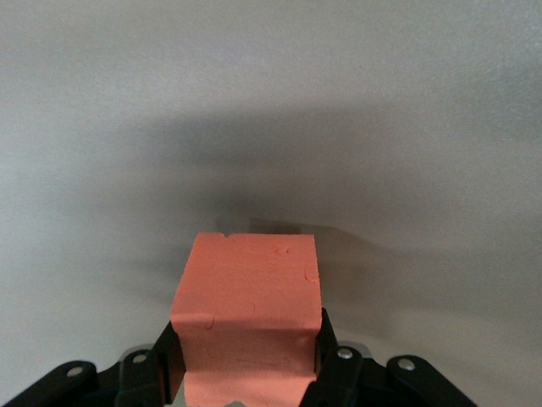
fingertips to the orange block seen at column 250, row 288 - 3.7cm
